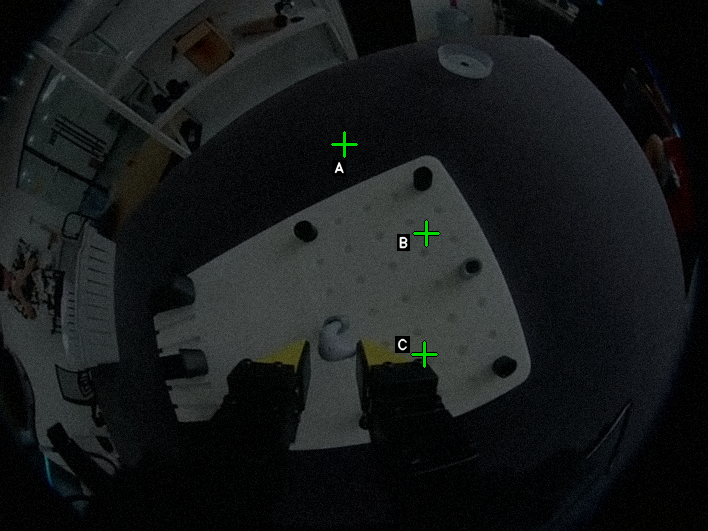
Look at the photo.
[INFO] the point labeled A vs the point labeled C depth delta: 5.5 cm
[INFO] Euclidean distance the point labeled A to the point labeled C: 16.0 cm
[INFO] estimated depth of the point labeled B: 13.2 cm
